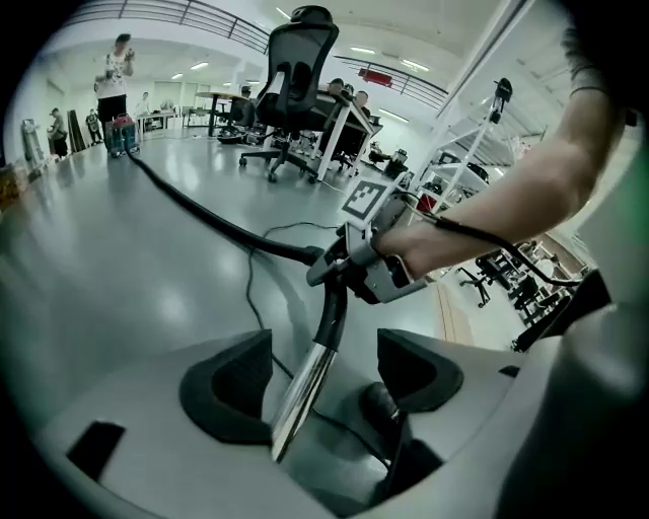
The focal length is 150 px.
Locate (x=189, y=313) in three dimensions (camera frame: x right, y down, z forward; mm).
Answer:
(-317, 134, 277)

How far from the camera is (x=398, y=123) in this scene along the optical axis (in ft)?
14.222

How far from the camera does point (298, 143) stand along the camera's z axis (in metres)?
2.404

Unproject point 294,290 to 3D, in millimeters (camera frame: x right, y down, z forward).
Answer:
(-89, 99, 438)

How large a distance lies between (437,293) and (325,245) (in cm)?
84.4

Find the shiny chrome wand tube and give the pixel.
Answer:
(305, 390)

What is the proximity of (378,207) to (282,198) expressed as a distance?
79.1cm

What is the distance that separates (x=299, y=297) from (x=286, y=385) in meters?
0.227

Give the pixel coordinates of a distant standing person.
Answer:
(117,66)

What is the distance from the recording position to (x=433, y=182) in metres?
1.930

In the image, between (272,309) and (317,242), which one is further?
(317,242)

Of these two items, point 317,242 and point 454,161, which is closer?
point 317,242

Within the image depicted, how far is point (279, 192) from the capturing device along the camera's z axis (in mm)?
888

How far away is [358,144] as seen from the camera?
2262 mm

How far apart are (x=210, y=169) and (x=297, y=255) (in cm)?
106.7

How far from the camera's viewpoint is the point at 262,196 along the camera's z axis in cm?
78.2

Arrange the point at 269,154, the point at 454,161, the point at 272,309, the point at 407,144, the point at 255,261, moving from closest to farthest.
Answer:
the point at 272,309 < the point at 255,261 < the point at 269,154 < the point at 454,161 < the point at 407,144

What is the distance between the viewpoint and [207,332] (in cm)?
26.8

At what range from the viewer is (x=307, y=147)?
2.571m
